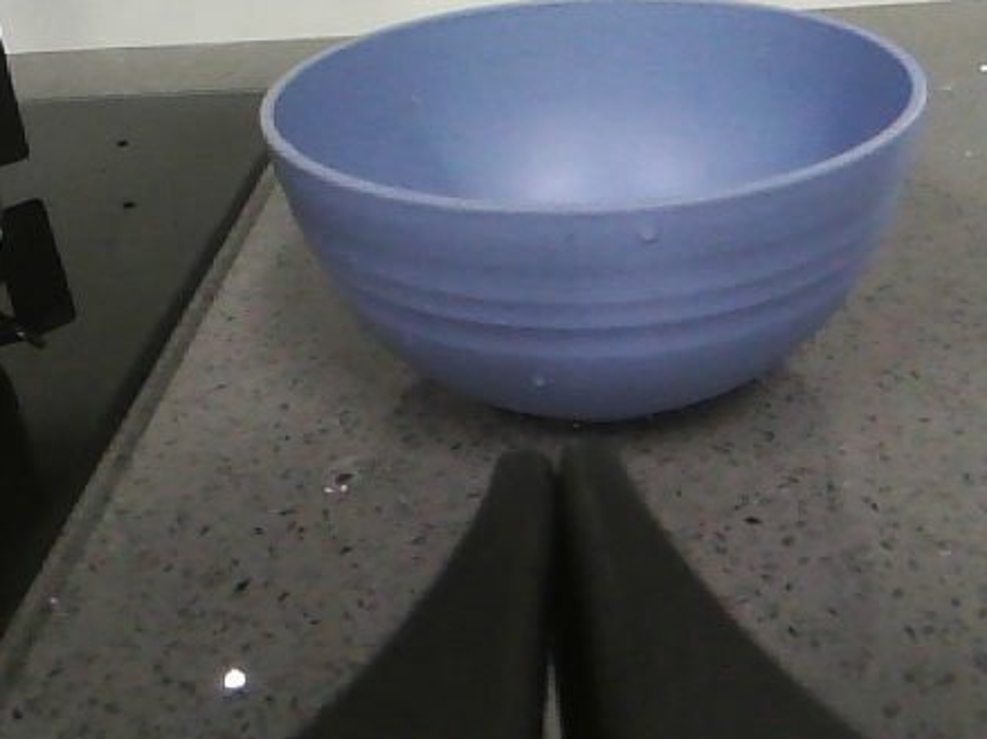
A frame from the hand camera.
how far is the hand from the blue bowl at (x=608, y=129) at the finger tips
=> 227 mm
